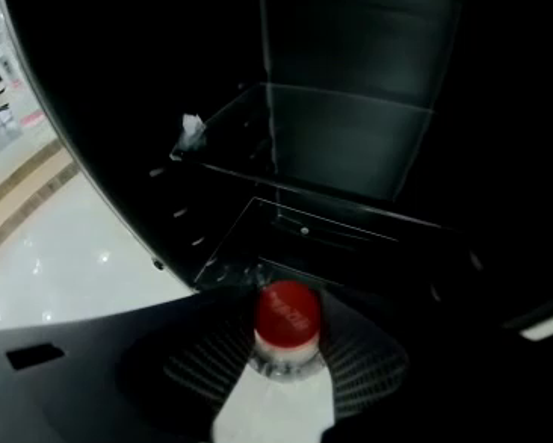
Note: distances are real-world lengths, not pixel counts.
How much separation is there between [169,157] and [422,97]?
35.4 cm

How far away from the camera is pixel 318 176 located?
17.77 inches

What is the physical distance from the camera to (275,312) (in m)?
0.105

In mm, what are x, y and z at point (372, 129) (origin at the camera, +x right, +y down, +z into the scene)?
(160, -149, 337)

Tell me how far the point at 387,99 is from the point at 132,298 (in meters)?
1.068

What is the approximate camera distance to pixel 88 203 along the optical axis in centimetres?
115.4

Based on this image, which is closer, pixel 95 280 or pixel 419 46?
pixel 419 46

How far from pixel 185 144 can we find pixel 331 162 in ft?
0.902

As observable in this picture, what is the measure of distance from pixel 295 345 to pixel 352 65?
348 mm

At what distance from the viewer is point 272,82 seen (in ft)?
1.125

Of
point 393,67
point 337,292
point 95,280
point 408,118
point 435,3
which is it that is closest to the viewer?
point 337,292

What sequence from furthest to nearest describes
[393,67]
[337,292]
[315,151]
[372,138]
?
[315,151]
[372,138]
[393,67]
[337,292]

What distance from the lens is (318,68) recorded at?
11.69 inches

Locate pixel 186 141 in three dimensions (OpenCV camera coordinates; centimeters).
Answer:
(-10.5, -8.9, 24.3)

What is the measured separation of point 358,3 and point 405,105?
0.163m

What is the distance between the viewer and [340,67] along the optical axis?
28.3 cm

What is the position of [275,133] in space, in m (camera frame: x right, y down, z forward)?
(-0.002, -0.169, 0.418)

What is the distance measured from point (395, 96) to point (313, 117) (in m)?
0.141

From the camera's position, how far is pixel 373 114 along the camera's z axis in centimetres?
31.7

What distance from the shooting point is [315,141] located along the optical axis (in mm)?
398

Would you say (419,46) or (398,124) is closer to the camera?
(419,46)

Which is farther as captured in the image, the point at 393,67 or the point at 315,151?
the point at 315,151

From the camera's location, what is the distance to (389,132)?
327mm
